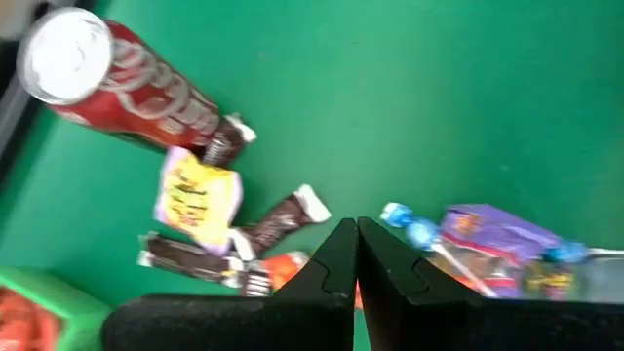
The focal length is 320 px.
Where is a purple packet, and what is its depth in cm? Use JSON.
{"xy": [497, 237], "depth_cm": 21.1}
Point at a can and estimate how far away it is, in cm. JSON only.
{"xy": [111, 66], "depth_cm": 16.6}
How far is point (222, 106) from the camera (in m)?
0.287
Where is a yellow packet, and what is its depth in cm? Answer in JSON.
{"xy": [196, 196], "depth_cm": 23.7}
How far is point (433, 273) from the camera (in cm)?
6.6
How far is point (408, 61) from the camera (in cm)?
26.8
